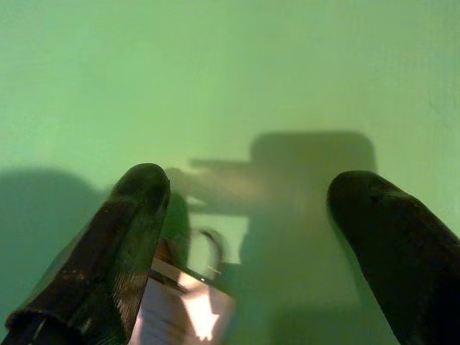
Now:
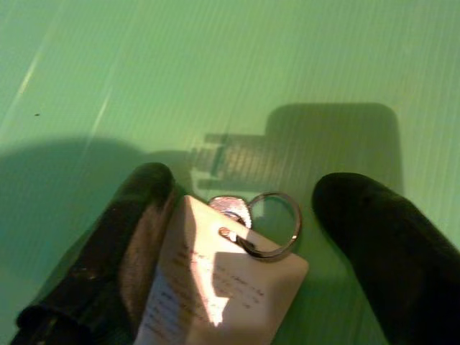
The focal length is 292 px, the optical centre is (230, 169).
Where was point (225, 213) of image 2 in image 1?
moved
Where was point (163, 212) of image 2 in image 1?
on the gripper
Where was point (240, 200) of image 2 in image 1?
moved
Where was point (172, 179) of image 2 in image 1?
on the gripper
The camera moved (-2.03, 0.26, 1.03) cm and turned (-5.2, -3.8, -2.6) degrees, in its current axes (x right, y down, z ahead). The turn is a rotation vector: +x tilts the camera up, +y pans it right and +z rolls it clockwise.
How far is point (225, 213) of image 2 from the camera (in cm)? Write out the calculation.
In image 1: it moved, so can't triangulate
Estimated depth ≈ 10.7 cm
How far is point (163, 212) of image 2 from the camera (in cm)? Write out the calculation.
In image 1: it moves with the camera, so can't triangulate
Estimated depth ≈ 8.4 cm
